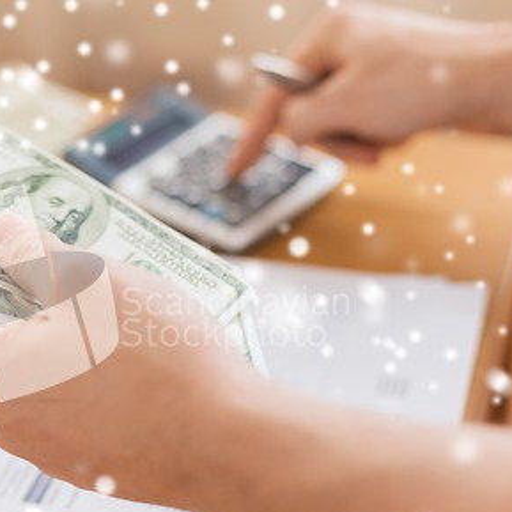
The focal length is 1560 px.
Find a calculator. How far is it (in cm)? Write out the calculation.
Location: (193, 170)
Opposite edges: (77, 142), (318, 199)
Apparent size = sqrt((318 - 77)^2 + (199 - 142)^2) = 248 px
Physical size: about 11.9 cm
Distance = focal length * physical size / apparent size = 1560 * 11.9 / 248 = 74.9 cm
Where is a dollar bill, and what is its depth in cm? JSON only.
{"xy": [43, 193], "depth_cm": 60.1}
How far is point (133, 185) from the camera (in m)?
0.74
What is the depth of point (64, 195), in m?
0.60
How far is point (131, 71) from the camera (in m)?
1.00
